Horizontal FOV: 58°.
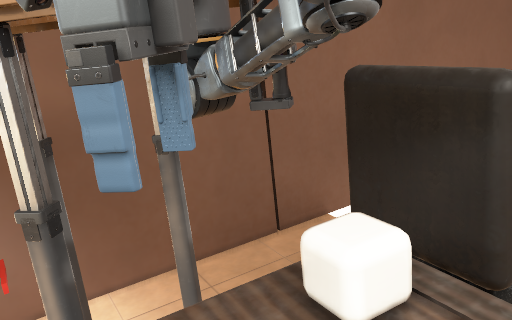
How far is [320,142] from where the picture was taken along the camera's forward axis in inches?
115.55

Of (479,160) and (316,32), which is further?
(479,160)

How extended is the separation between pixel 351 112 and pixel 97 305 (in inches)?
65.27

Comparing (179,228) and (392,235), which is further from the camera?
(179,228)

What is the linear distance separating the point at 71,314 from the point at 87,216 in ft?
5.007

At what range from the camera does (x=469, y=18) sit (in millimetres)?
3431

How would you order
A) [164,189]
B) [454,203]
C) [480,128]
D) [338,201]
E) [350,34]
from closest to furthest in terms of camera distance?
[480,128] < [454,203] < [164,189] < [350,34] < [338,201]

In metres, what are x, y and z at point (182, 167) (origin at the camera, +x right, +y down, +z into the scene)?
(-0.392, 0.040, 2.486)

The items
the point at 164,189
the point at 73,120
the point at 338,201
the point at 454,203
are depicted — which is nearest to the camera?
the point at 454,203

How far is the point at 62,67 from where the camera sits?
2.095 metres

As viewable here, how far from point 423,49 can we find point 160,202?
210.0 centimetres

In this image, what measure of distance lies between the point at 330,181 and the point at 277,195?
0.413m

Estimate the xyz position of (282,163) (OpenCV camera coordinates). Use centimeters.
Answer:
(16.0, 2.1, 281.6)

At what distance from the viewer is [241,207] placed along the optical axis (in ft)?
8.941

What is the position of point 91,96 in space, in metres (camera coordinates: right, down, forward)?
(-0.103, -0.040, 0.290)

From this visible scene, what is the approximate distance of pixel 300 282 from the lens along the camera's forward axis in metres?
0.905

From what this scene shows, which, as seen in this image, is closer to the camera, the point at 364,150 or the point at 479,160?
the point at 479,160

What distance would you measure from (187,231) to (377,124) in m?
0.615

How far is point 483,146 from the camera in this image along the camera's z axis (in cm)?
102.9

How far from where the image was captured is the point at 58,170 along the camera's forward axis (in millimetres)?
2169

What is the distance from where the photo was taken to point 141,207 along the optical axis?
241.1 centimetres

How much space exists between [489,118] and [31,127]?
904 millimetres

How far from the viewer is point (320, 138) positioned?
292.9 cm
